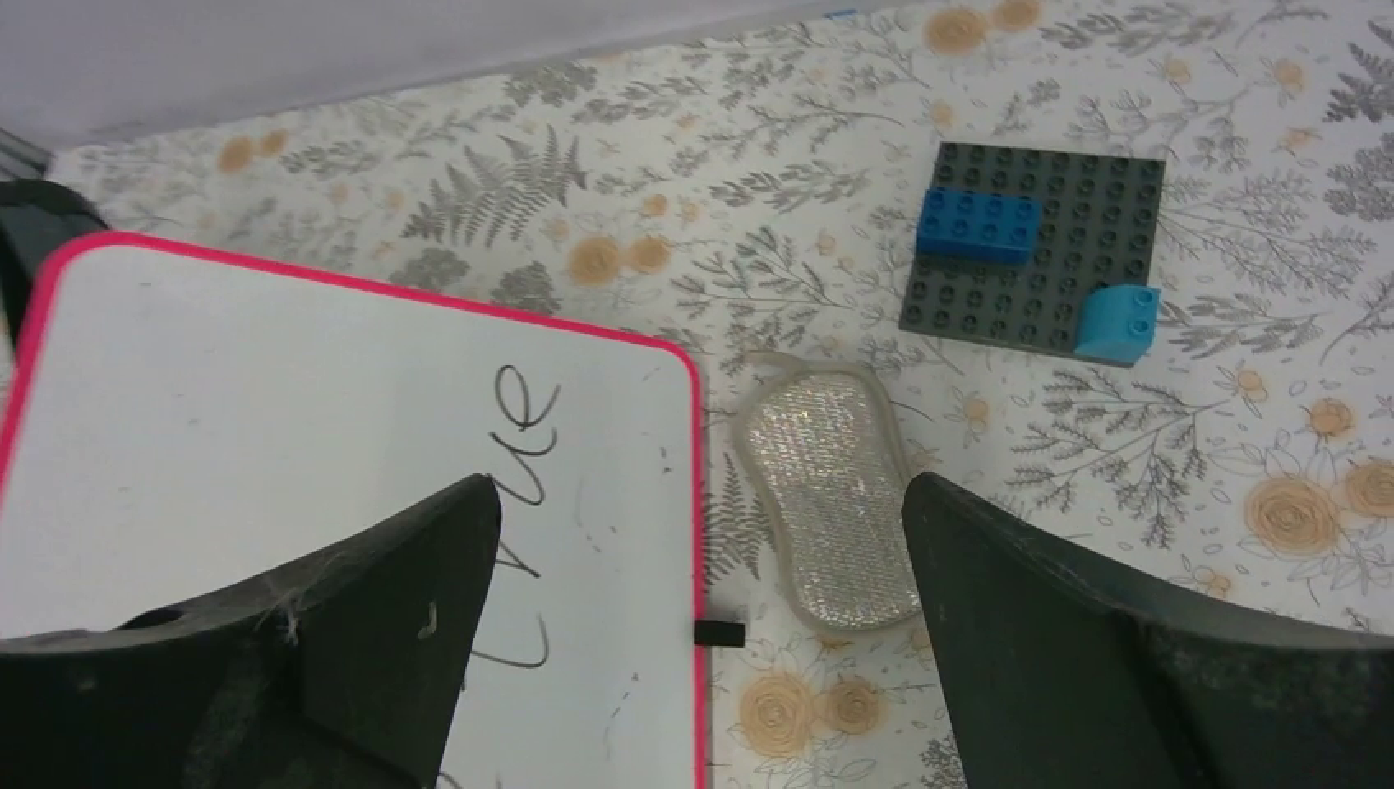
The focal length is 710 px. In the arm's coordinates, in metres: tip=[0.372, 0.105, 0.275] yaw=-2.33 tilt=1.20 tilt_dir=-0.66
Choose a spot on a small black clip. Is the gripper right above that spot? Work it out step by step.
Small black clip: pixel (719, 633)
Where the gripper would land: (829, 579)
Error right in the image ≈ -0.058 m
Error up in the image ≈ -0.027 m
Image right, in the arm's axes = (cos(yaw), sin(yaw)) = (cos(-2.33), sin(-2.33)) = (-0.688, -0.725)
Image up, in the arm's axes = (-sin(yaw), cos(yaw)) = (0.725, -0.688)
Move = error right · image right + error up · image up = -0.058 · (-0.688, -0.725) + (-0.027) · (0.725, -0.688) = (0.020, 0.061) m
Goal = tip + move = (0.372, 0.105) + (0.020, 0.061) = (0.392, 0.166) m
Length of the move = √(0.020² + 0.061²) = 0.064 m
Lined up (within 0.02 m)? 0.064 ≥ 0.02, so no
